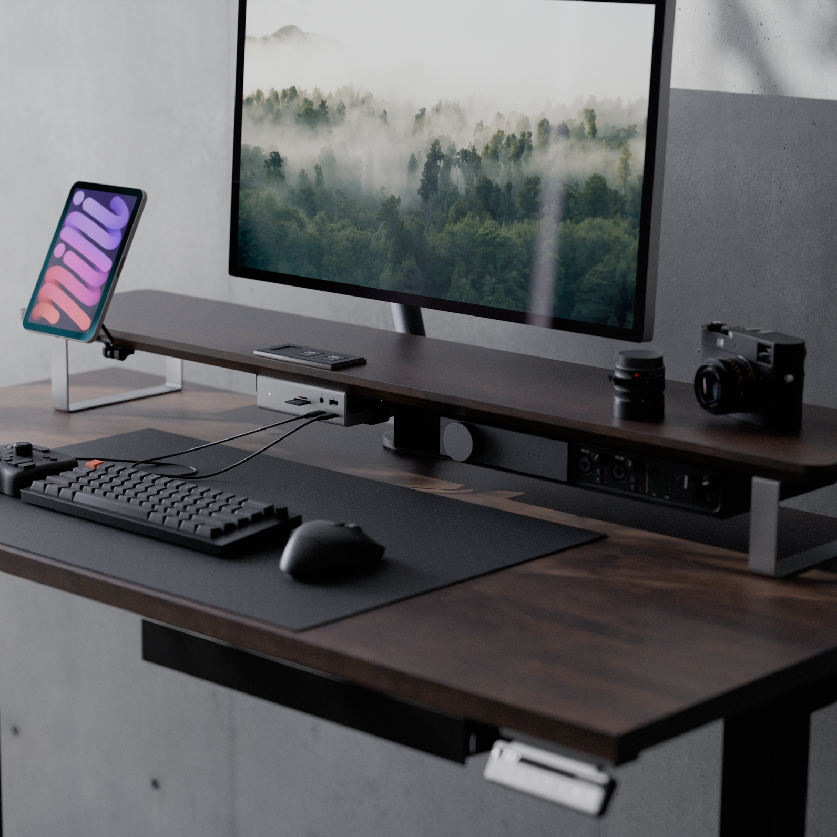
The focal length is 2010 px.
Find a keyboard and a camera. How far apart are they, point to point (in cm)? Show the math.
Keyboard: pixel (163, 508), depth ≈ 197.8 cm
Camera: pixel (752, 375), depth ≈ 194.4 cm
Offset across the image ≈ 58.7 cm
Depth offset = 197.8 - 194.4 = 3.4 cm
Total distance = √(offset across the image² + depth offset²) = √(58.7² + 3.4²) = 58.8 cm
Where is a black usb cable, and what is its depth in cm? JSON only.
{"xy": [240, 435], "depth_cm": 227.1}
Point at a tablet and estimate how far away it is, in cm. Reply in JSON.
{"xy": [83, 260], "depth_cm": 236.7}
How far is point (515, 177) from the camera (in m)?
2.121
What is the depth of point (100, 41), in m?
2.863
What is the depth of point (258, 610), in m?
1.792
